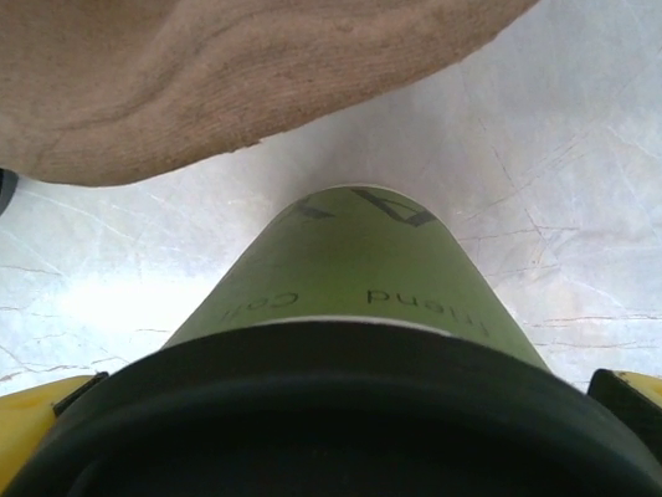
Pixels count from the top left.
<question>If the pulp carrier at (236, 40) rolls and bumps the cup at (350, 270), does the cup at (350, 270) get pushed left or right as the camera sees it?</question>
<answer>Right.</answer>
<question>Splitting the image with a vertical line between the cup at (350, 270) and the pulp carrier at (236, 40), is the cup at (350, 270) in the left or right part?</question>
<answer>Right.</answer>
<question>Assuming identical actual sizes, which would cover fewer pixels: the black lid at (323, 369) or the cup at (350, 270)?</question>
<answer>The cup.</answer>
